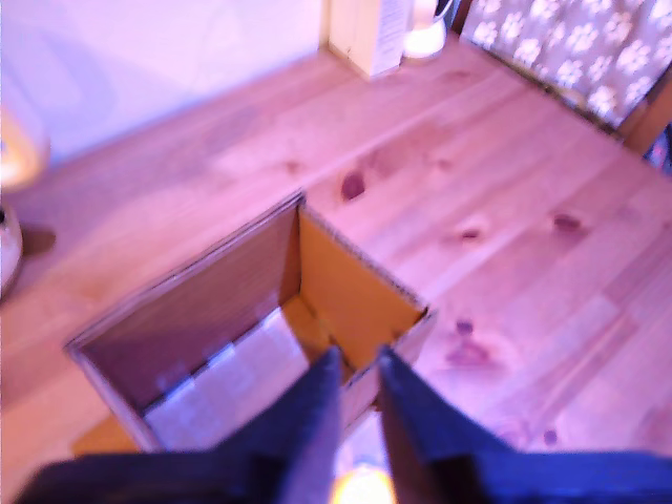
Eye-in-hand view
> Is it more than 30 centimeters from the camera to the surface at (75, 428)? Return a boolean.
true
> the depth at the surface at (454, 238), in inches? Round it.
~19 inches
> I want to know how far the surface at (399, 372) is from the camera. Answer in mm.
~110 millimeters
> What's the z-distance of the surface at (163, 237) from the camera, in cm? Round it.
~47 centimeters
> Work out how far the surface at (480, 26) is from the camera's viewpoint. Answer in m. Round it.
~0.66 meters
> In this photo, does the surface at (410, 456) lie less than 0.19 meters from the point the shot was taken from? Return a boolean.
true
